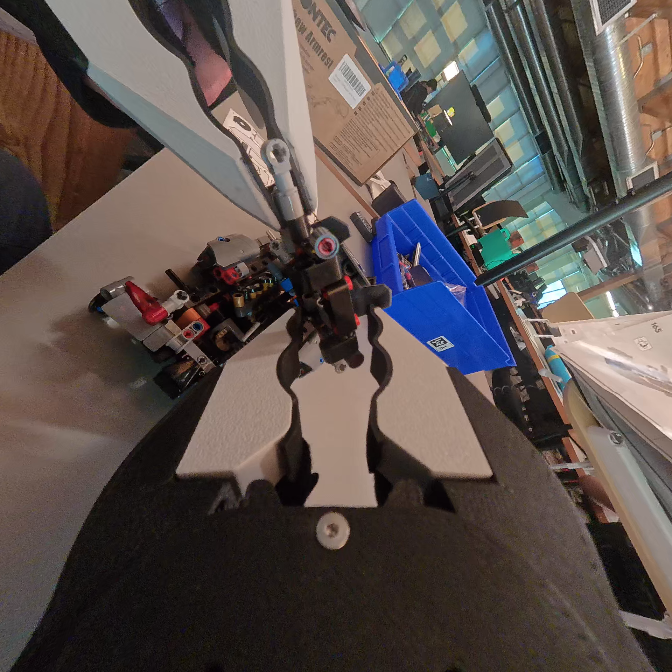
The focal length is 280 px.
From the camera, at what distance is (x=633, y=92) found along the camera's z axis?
3495 millimetres

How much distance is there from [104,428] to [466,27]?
7739 mm

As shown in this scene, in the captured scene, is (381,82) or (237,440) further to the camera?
(381,82)

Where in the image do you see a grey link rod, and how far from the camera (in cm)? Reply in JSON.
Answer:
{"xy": [281, 174], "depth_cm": 9.2}

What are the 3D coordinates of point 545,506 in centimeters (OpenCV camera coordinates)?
(4.2, 3.4, 5.7)

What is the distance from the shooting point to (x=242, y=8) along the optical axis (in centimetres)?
8.2

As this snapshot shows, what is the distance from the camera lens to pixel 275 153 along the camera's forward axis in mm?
93

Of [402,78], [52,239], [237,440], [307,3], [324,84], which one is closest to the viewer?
[237,440]

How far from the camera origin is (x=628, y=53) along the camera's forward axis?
3.232 meters

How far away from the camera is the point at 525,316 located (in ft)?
7.247

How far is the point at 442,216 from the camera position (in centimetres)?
239.5

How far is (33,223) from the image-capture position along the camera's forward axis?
31.1 centimetres

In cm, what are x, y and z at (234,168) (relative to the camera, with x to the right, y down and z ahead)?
(-3.3, -5.4, 9.1)

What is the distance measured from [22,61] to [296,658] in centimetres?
66.2

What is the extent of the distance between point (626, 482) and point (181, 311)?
41.9cm

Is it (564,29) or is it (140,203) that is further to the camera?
(564,29)

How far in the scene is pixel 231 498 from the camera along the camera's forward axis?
2.45 inches

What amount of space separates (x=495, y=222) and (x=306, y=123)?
3.229 m
